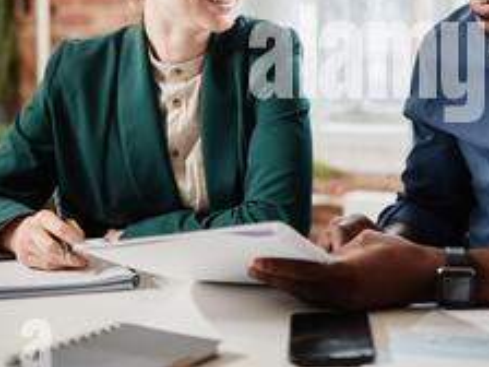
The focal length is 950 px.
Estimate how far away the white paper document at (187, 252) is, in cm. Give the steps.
Opposite edges: (92, 261), (310, 240)
Physical size ≈ 23.7 cm
Apparent size = √((310 - 92)² + (261 - 240)²) = 219 px
Distance from the camera = focal length · physical size / apparent size = 950 · 23.7 / 219 = 102.8 cm
